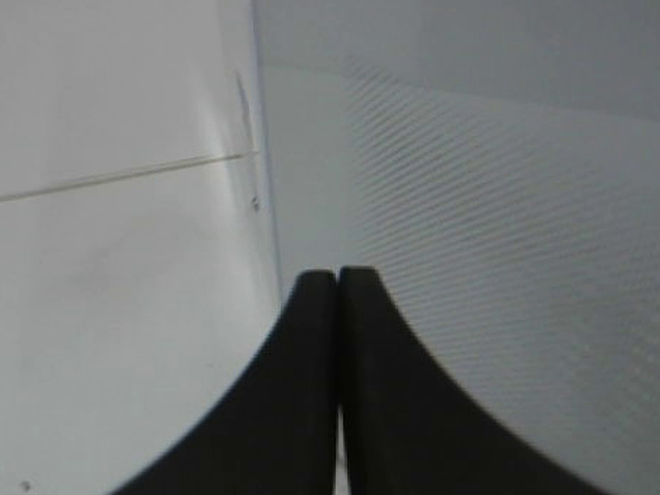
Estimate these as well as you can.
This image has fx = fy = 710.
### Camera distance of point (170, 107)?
59.5 cm

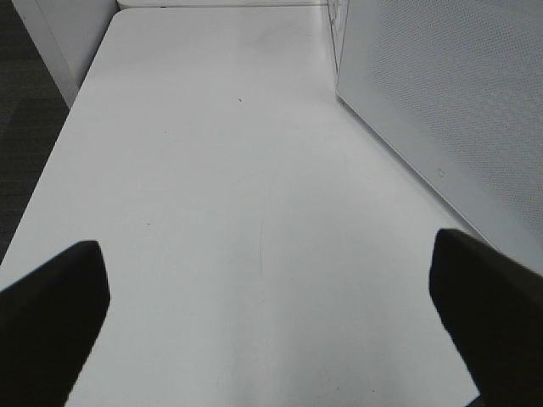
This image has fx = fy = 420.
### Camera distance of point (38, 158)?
150.0 cm

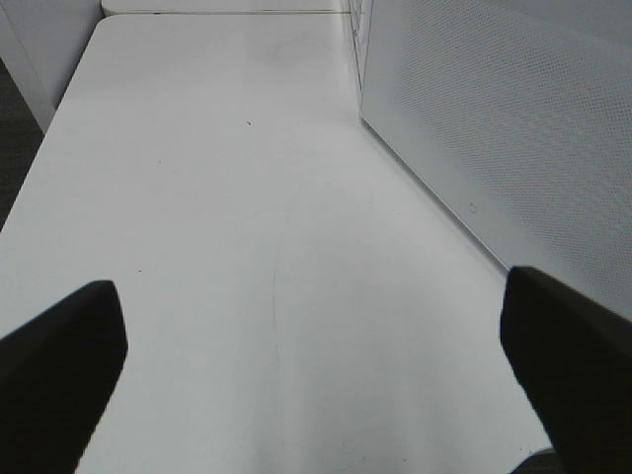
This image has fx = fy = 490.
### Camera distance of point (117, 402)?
35.4 cm

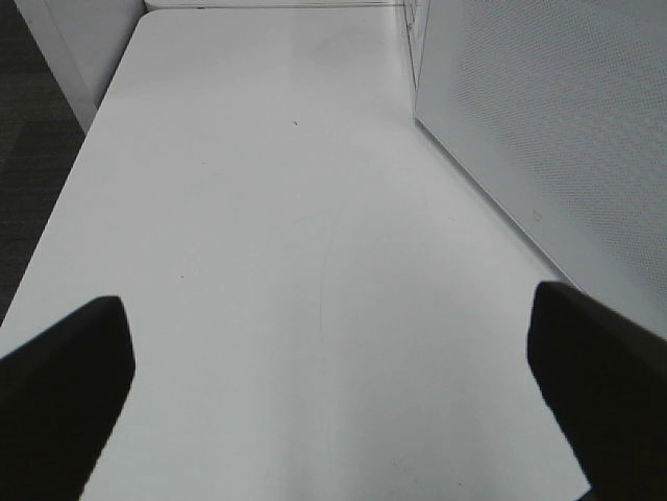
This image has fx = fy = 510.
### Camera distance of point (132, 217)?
46.6 cm

